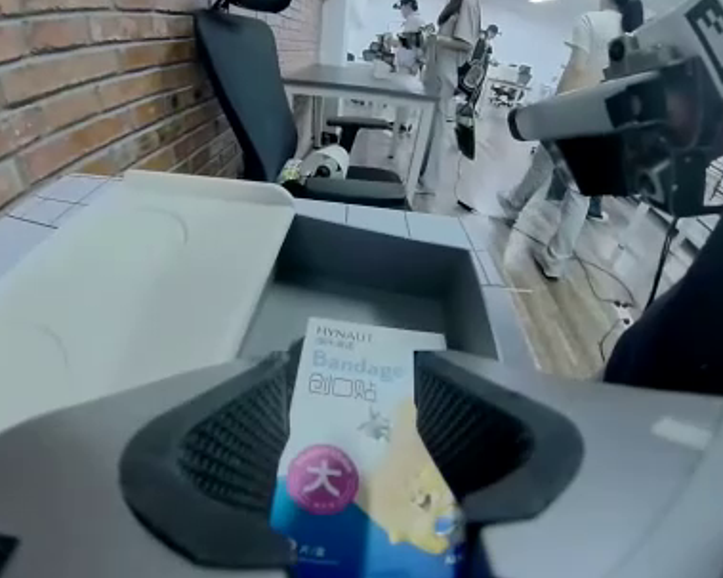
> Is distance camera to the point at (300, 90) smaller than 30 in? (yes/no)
no
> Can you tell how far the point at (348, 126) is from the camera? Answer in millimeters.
1012 mm
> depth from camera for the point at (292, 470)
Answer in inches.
4.9 in
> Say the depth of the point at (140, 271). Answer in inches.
5.0 in
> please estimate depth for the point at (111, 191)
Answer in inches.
6.4 in
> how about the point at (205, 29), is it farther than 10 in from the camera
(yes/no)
yes
